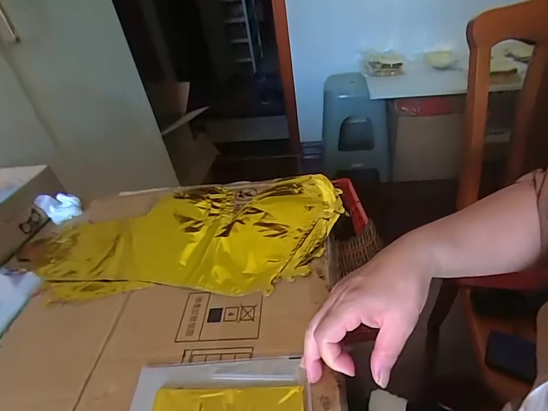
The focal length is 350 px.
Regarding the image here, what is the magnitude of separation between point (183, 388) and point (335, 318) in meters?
0.16

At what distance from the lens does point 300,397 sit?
1.025 feet

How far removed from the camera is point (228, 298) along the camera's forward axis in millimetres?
415

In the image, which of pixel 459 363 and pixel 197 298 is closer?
pixel 197 298

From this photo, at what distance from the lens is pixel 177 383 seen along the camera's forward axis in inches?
13.28

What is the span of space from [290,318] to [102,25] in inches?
48.59

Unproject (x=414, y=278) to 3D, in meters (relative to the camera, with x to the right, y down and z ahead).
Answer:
(0.123, 0.063, 0.291)

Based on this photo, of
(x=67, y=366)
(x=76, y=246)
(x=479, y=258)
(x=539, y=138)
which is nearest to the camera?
(x=479, y=258)

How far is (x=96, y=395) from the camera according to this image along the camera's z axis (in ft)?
1.12

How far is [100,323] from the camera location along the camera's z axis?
0.41 m

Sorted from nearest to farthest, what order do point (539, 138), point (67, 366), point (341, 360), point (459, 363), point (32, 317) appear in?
point (341, 360), point (67, 366), point (32, 317), point (459, 363), point (539, 138)

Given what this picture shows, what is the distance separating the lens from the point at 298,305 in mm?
393

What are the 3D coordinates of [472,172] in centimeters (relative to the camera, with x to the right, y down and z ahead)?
(52.5, -8.7, 87.5)

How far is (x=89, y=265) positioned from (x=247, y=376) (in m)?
0.30

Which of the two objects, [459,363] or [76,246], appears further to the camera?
[459,363]

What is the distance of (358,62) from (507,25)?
160.6 cm

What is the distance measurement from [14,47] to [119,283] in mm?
587

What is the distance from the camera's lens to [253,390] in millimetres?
319

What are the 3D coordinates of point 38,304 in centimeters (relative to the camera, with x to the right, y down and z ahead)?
(-29.3, 12.5, 45.9)

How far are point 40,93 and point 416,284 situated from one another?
98.4cm

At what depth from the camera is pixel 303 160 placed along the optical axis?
8.456 feet

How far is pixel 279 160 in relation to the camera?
258.1 cm

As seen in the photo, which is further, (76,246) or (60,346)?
(76,246)
